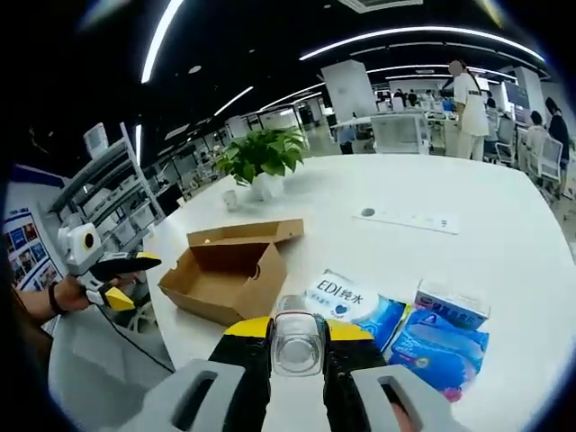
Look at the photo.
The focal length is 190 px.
Q1. Can you tell if the point at (344, 262) is more than 0.9 feet away from the camera?
A1. Yep.

Q2. Please estimate how far the point at (374, 156) lies from the point at (287, 121). Give it in feet. Tell me briefly.
A2. Best guess: 17.4 feet.

Q3. Say the depth of the point at (274, 106). Give it in feet. Answer in a sentence.
A3. I'd estimate 16.2 feet.

Q4. What depth does the camera see the point at (374, 156) at (feet)? Answer in a sentence.
A4. The camera is 3.0 feet from the point at (374, 156).

Q5. Tell me how far it is between the point at (372, 347) and the point at (211, 119). Give it in feet. Tell me briefly.
A5. Roughly 22.0 feet.

Q6. Please estimate how far the point at (274, 106) lies from the point at (178, 148). Give it in feet. Answer in a sentence.
A6. I'd say 10.7 feet.

